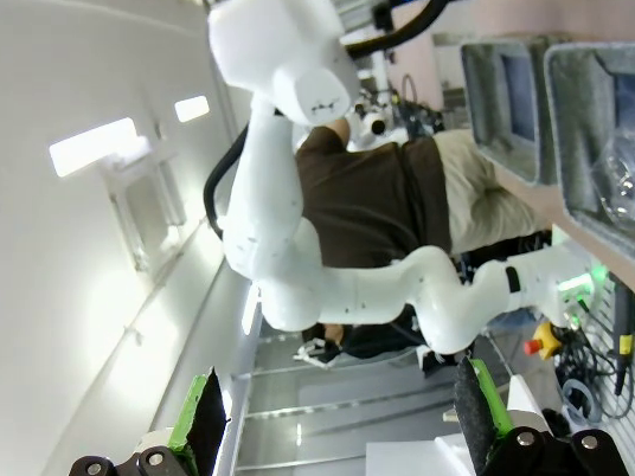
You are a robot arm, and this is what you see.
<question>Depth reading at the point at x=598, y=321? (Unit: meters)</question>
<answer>0.76</answer>
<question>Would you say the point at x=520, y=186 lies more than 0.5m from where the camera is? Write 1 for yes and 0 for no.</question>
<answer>1</answer>
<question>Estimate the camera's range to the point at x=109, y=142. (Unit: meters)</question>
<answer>2.53</answer>
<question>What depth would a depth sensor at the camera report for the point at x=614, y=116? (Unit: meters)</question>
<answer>0.44</answer>
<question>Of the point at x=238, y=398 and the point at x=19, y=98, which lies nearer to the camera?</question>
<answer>point at x=19, y=98</answer>
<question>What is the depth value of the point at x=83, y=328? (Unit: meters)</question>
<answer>1.90</answer>
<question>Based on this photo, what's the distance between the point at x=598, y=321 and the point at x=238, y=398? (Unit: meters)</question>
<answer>3.50</answer>
